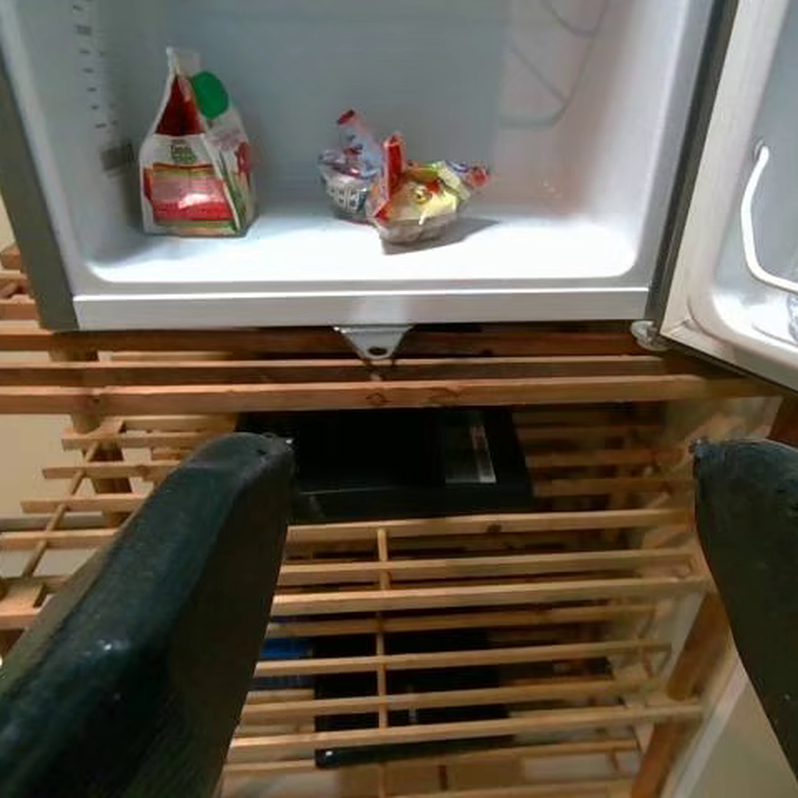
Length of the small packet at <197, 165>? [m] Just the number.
0.121
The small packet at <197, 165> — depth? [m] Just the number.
0.462
